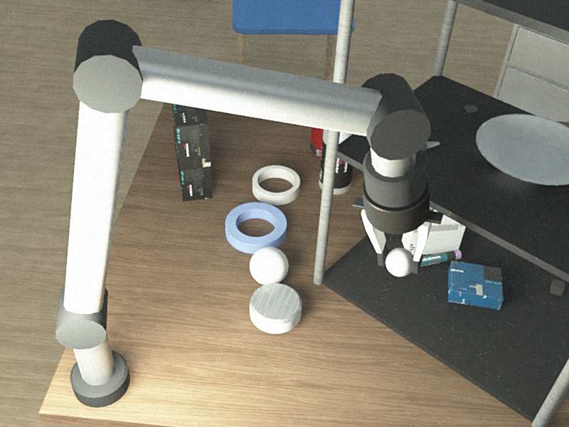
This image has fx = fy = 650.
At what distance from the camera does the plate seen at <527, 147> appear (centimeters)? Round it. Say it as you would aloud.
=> ninety-seven centimetres
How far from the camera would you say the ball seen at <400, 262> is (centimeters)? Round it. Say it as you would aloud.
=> eighty-nine centimetres
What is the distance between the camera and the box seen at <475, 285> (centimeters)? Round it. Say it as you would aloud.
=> one hundred eleven centimetres
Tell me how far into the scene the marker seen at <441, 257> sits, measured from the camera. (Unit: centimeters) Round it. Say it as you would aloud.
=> one hundred seventeen centimetres
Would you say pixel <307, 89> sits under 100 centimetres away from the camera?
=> yep
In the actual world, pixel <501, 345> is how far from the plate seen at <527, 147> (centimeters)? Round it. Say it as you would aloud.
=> thirty-two centimetres
